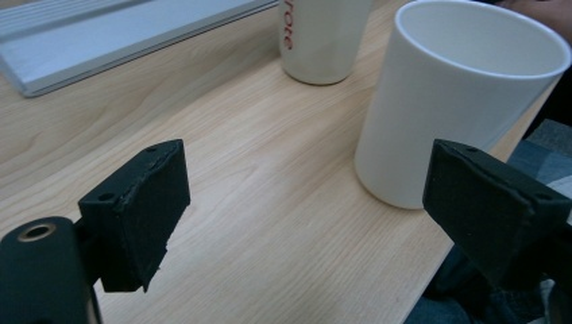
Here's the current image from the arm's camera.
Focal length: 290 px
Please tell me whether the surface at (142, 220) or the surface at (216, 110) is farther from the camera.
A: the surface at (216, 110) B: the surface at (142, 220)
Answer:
A
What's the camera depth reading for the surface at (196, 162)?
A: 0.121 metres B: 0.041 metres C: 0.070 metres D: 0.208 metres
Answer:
D
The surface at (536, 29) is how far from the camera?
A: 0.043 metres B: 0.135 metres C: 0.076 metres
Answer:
B
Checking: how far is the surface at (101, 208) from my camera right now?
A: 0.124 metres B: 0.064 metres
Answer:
B
